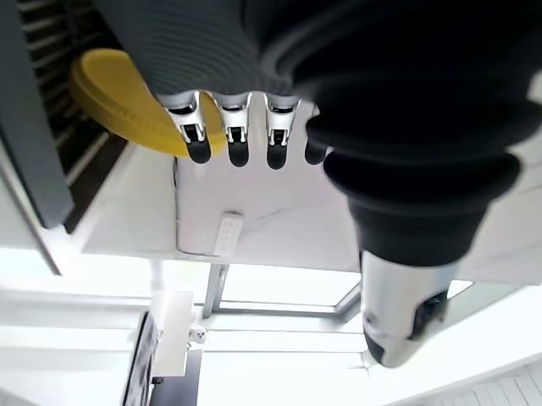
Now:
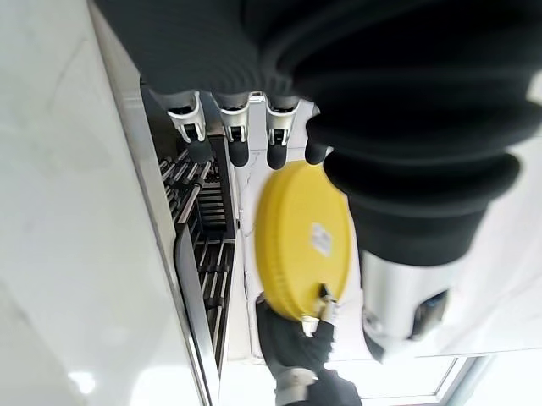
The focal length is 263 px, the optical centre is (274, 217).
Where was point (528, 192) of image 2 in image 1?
hidden
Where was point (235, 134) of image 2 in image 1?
on the gripper
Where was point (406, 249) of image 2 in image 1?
on the gripper
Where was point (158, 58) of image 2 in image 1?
on the gripper
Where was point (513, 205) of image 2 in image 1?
hidden
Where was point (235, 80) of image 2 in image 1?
on the gripper
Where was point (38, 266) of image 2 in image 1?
out of view
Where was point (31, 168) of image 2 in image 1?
out of view
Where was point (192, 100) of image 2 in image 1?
on the gripper
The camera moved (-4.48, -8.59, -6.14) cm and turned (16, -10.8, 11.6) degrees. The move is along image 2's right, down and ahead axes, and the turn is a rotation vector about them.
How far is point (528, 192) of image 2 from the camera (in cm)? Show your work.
In image 1: hidden, so can't triangulate
Depth by eye ≈ 71.7 cm
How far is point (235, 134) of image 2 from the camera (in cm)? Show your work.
In image 1: it moves with the camera, so can't triangulate
Depth by eye ≈ 15.9 cm
